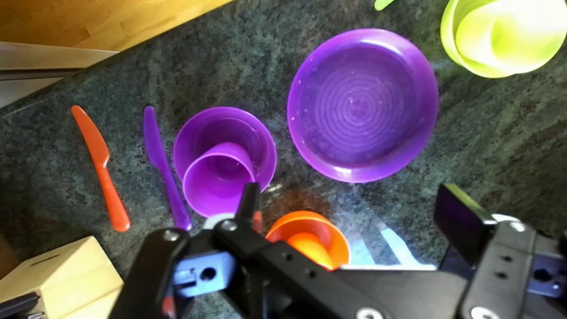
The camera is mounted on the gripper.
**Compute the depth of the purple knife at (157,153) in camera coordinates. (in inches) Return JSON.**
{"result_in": 16.4}

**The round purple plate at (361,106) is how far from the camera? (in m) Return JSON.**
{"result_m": 0.412}

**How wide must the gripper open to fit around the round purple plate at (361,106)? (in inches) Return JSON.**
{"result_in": 7.3}

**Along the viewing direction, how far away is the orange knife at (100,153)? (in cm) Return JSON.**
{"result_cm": 41.5}

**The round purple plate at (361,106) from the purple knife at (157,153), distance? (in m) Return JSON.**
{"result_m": 0.268}

